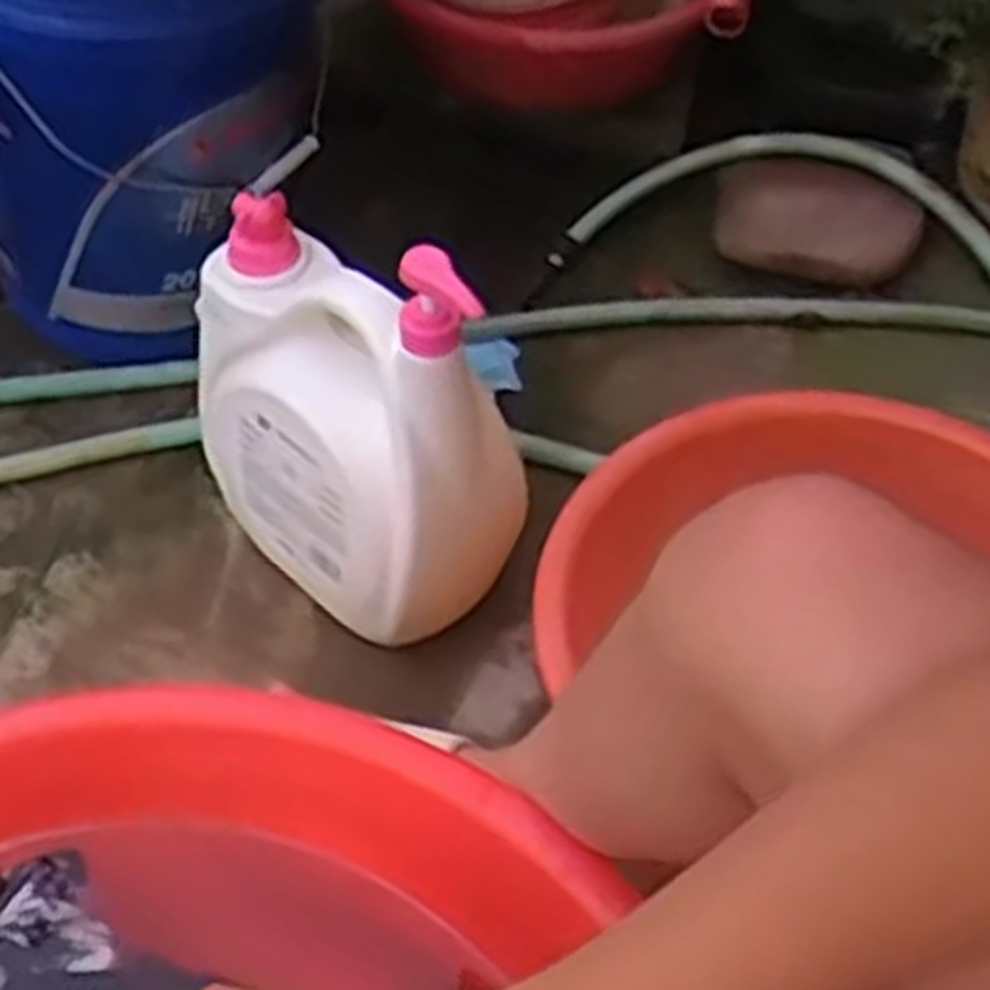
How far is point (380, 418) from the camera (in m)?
0.836
